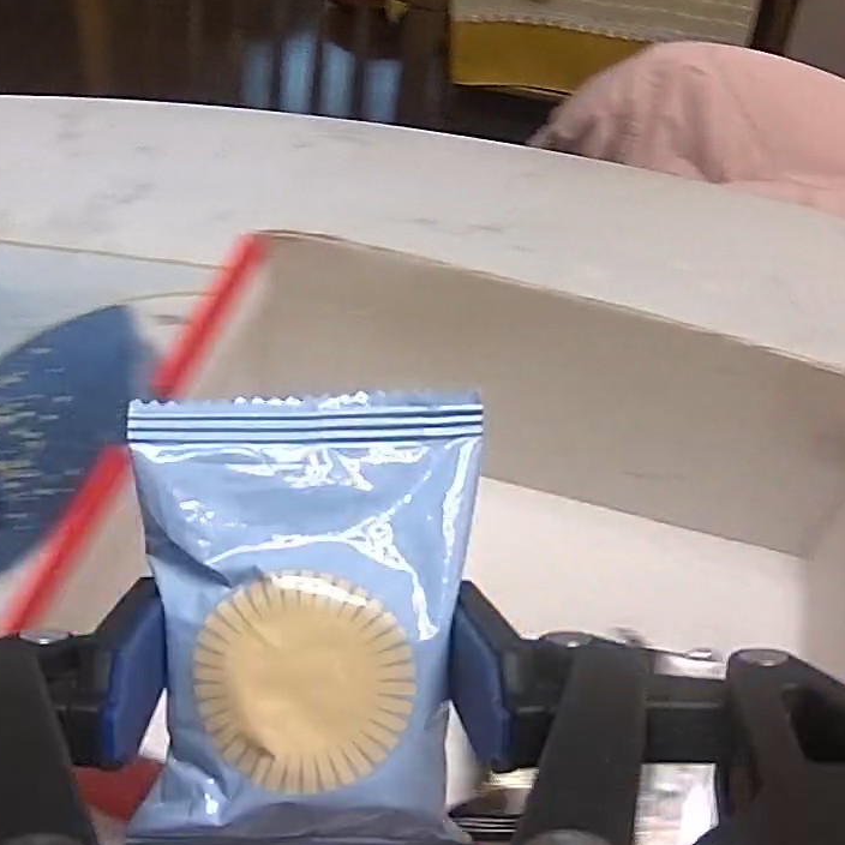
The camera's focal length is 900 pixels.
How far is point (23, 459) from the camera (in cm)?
40.6
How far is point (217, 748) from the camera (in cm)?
12.3
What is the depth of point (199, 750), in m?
0.124
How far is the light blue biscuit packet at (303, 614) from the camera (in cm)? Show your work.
True size ≈ 4.3 cm
Opposite edges: (164, 616), (454, 612)
Apparent size = √((454 - 164)² + (616 - 612)²) = 290 px
Distance from the camera = focal length × true size / apparent size = 900 × 4.3 / 290 = 13.3 cm
